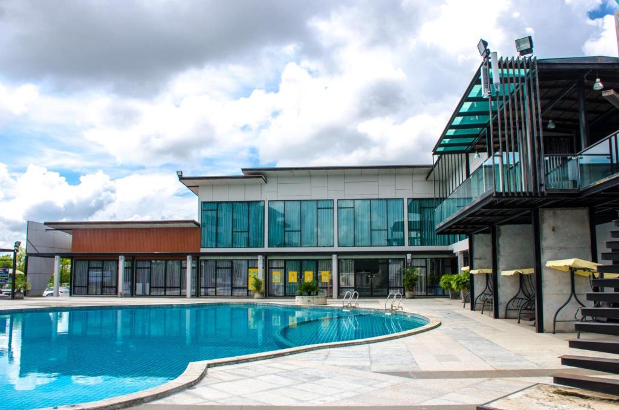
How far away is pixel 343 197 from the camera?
31859 mm

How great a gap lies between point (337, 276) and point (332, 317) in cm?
1103

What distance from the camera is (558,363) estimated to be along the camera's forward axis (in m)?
8.89

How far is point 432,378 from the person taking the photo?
25.8 feet

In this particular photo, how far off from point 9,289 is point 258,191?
652 inches

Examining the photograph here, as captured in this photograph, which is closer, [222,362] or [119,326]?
[222,362]

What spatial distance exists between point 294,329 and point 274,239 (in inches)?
612

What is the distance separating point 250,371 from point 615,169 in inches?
354

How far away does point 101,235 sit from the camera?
33656 mm

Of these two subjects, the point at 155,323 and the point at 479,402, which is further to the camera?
the point at 155,323

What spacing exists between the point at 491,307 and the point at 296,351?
11.7 metres

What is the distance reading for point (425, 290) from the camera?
3133cm

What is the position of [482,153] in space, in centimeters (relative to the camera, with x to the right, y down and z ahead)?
(778, -233, 2292)

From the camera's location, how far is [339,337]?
47.5ft

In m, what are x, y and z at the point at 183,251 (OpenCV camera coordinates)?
(-8.07, 2.96, 32.56)

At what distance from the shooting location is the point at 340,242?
3158 cm

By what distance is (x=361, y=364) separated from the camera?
9.07 meters

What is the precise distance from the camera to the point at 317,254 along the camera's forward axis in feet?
103

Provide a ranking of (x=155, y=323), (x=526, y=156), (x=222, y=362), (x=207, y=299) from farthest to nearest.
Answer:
(x=207, y=299) > (x=155, y=323) > (x=526, y=156) > (x=222, y=362)

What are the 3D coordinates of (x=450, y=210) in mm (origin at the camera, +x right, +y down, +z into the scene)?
(5297, 216, 19078)

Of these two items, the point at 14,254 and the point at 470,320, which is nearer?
the point at 470,320

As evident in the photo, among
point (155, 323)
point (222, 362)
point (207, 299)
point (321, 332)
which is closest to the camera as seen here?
point (222, 362)

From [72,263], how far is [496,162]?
102 feet
